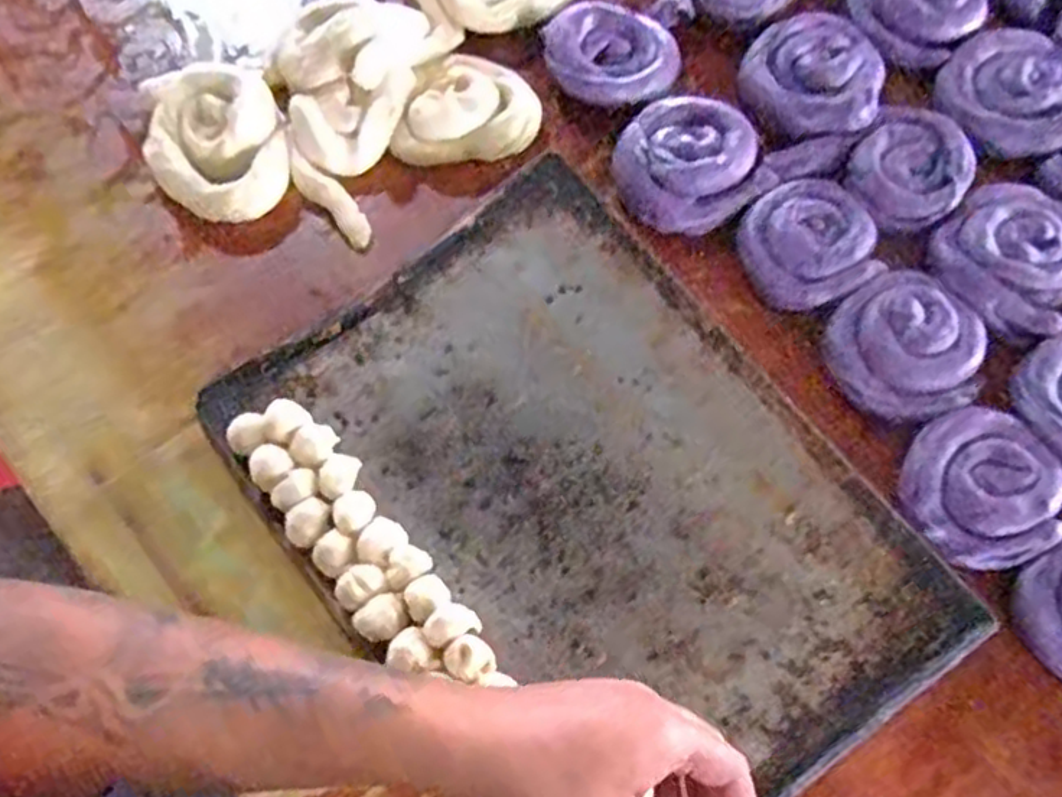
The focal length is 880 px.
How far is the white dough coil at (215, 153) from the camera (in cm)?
67.7
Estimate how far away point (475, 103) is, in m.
0.675
